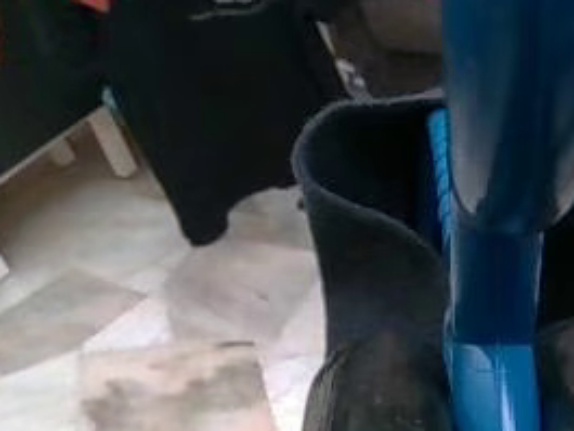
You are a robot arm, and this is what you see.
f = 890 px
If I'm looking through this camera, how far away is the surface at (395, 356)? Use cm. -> About 8.3 cm.
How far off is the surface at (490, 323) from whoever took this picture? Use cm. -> I'd say 7.8 cm.
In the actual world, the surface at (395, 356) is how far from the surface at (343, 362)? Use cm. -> About 0.6 cm.
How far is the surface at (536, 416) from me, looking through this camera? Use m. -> Its depth is about 0.075 m.
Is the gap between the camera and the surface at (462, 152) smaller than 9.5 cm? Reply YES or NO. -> YES
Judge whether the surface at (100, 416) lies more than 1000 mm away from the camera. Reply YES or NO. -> YES
